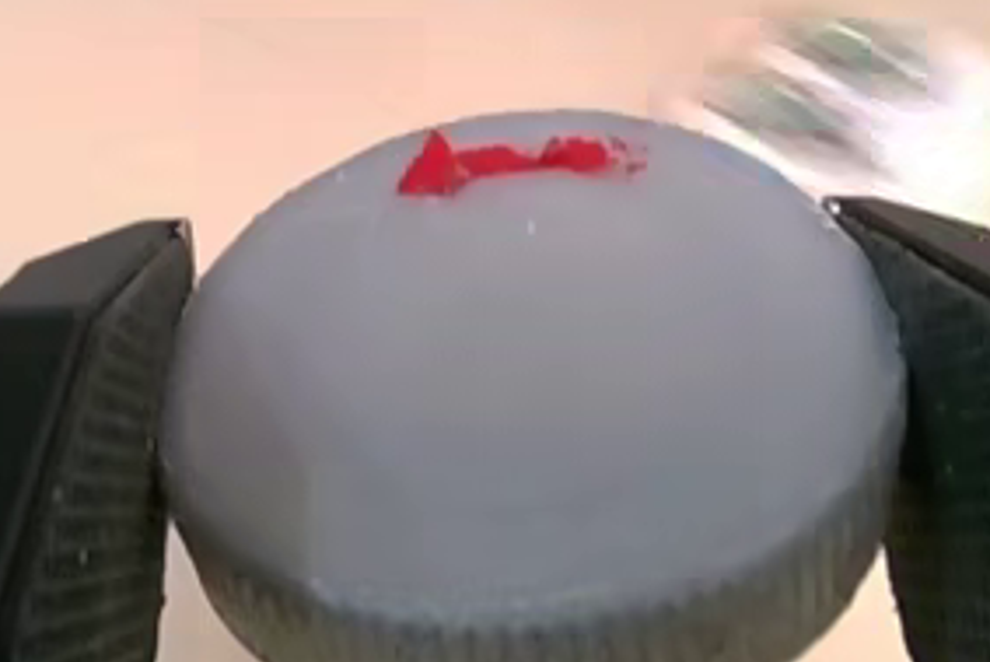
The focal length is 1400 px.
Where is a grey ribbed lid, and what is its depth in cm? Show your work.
Pixel: (529, 446)
Edges: (166, 425), (900, 425)
Span in pixels = 900 − 166 = 734 px
True span ≈ 4.4 cm
Depth = focal length × true span / span in pixels = 1400 × 4.4 / 734 = 8.4 cm
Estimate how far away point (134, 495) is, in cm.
8.1
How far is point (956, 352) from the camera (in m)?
0.08
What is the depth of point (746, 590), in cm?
7.3
